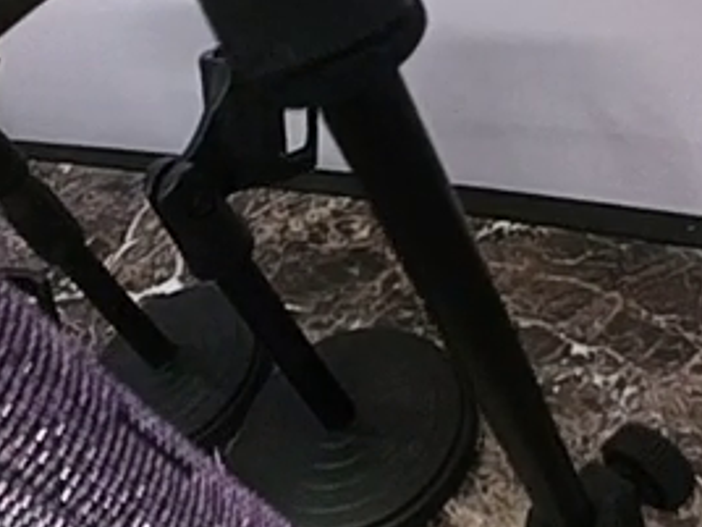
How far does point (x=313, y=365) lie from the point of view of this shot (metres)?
The depth is 0.360 metres.

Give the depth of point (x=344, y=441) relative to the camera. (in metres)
It's about 0.379 metres away.

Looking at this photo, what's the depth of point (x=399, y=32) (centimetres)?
8.8 centimetres.

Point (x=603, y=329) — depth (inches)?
Roughly 15.3 inches from the viewpoint.

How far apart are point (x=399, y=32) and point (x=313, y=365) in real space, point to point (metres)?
I'd say 0.280 metres.

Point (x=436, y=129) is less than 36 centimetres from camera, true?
no

